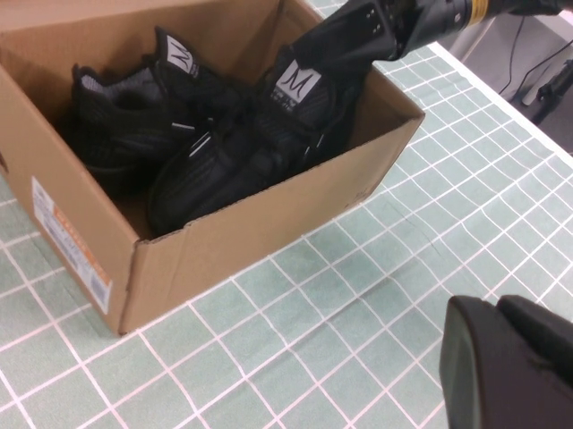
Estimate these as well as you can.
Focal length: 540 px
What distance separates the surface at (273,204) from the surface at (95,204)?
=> approximately 127 millimeters
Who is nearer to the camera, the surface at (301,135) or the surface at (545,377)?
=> the surface at (545,377)
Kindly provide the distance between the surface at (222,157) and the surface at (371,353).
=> approximately 210 millimeters
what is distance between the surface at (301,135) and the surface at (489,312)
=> approximately 367 millimeters
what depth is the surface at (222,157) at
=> approximately 435 millimeters
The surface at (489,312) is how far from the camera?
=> approximately 101 millimeters
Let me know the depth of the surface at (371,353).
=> approximately 468 millimeters
